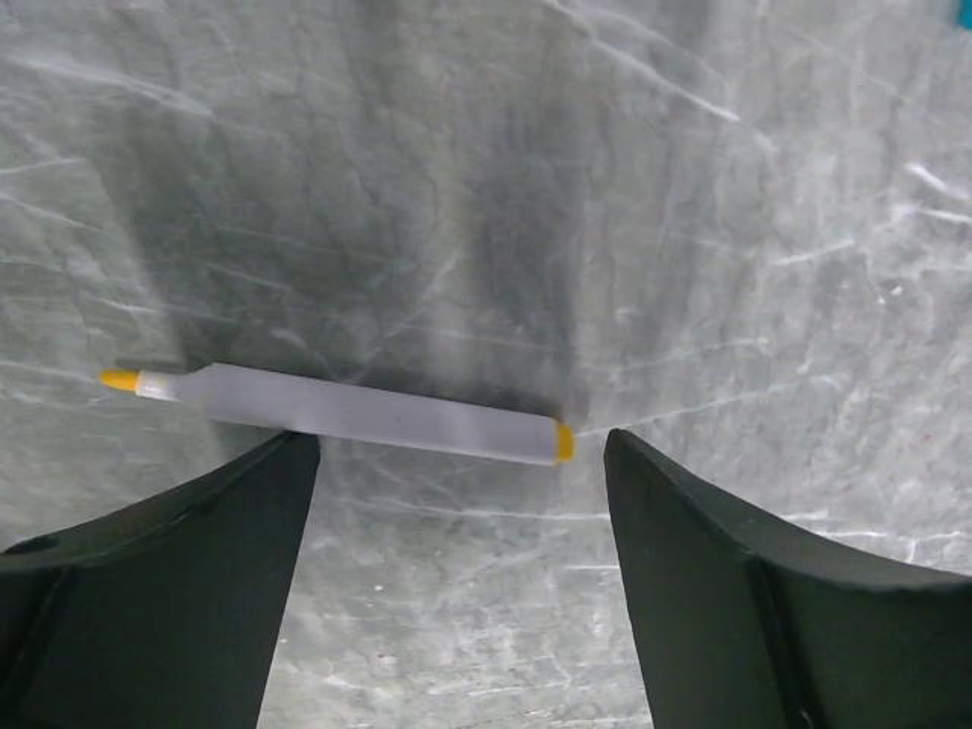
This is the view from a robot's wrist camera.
**Question:** Camera view: the yellow cap at (116,378) left or right of the gripper?
**Answer:** left

